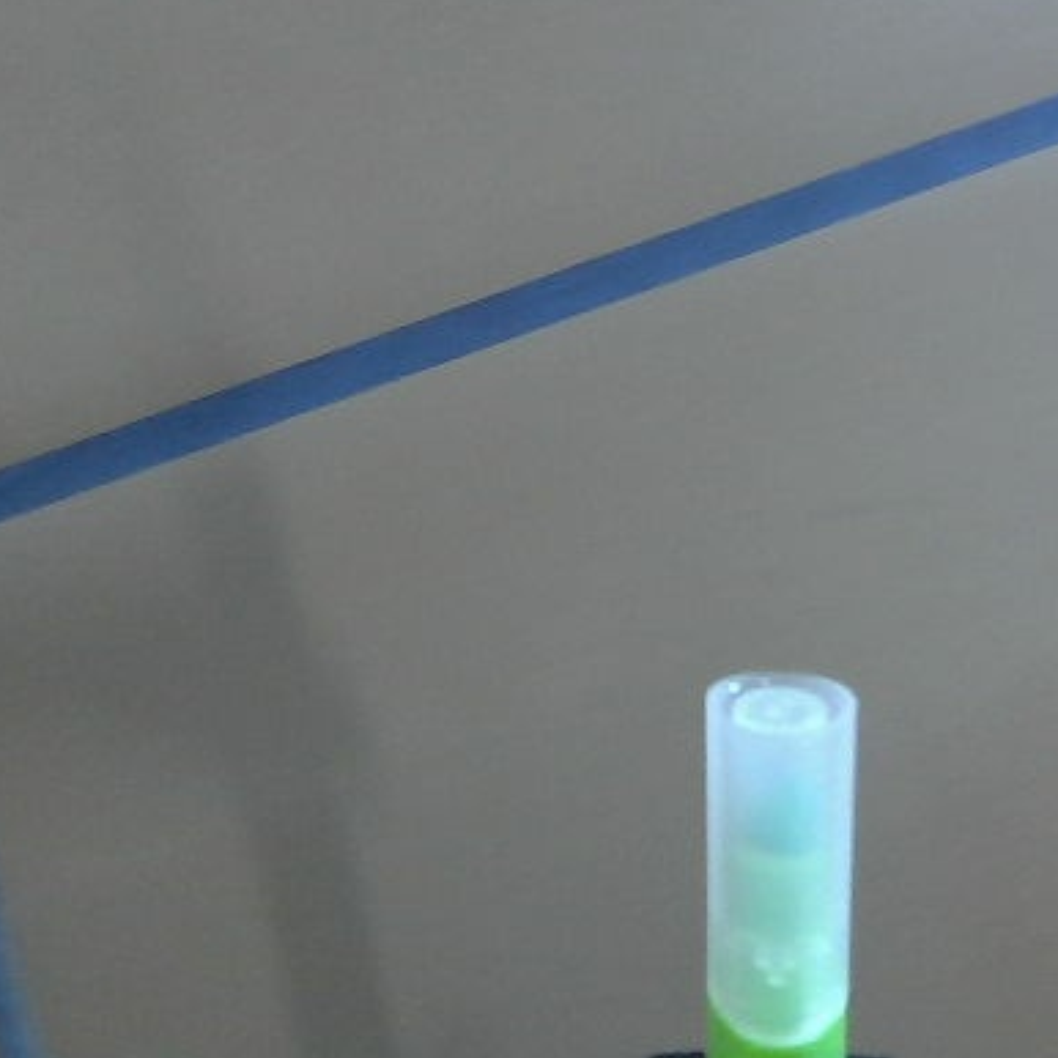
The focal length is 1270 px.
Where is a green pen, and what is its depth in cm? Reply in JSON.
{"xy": [779, 730], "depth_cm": 13.1}
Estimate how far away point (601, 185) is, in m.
0.251
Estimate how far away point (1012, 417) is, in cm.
25.8
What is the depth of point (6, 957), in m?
0.243
